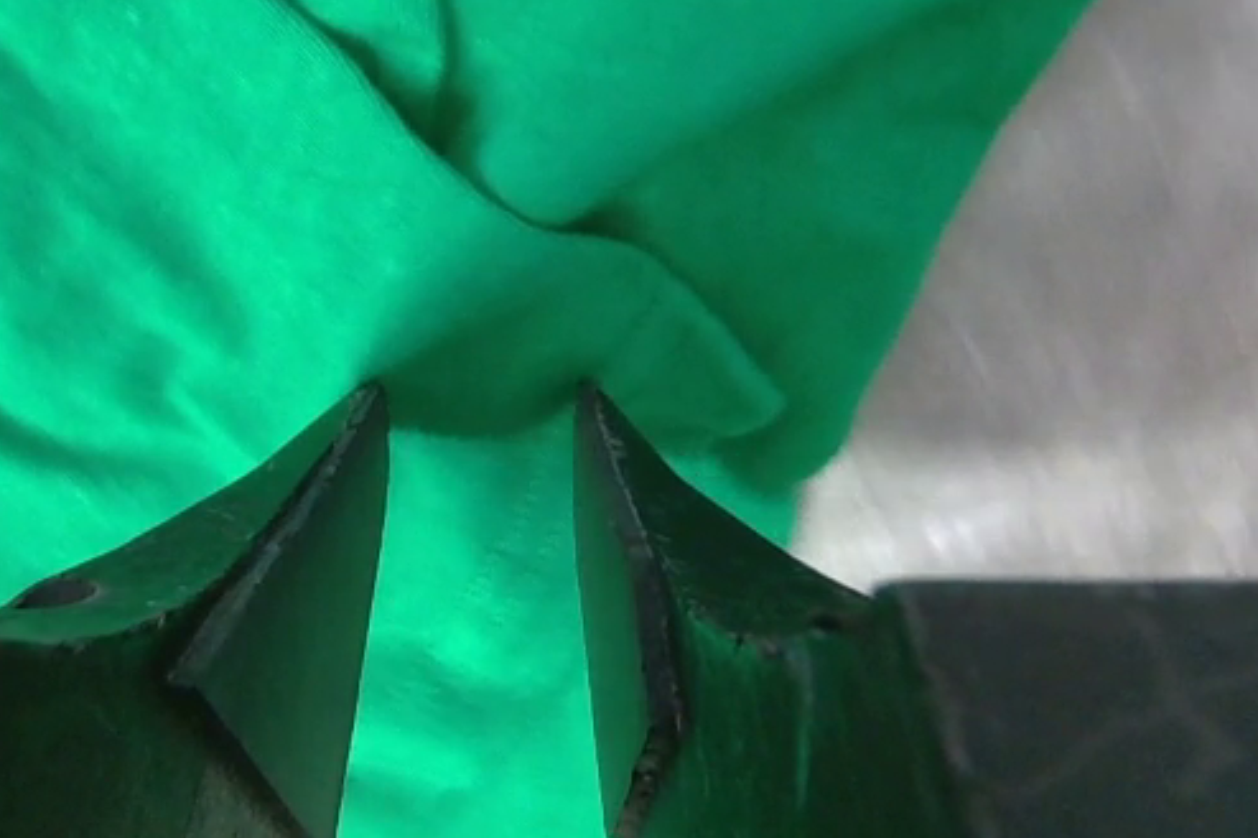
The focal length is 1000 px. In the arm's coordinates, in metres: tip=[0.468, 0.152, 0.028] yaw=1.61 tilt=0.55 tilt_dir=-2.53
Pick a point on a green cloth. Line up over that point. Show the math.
Green cloth: at (182, 57)
Going straight down, the gripper lands at: (497, 381)
Gap right in the image ≈ -0.049 m
Gap up in the image ≈ 0.049 m
Image right, in the arm's axes = (cos(yaw), sin(yaw)) = (cos(1.61), sin(1.61)) = (-0.039, 0.999)
Image up, in the arm's axes = (-sin(yaw), cos(yaw)) = (-0.999, -0.039)
Move = gap right × image right + gap up × image up = -0.049 × (-0.039, 0.999) + 0.049 × (-0.999, -0.039) = (-0.047, -0.051) m
New position = tip + move = (0.468, 0.152) + (-0.047, -0.051) = (0.421, 0.101) m
Distance to move = √((-0.047)² + (-0.051)²) = 0.069 m
Lined up before moving (within 0.02 m)? 0.069 ≥ 0.02, so no
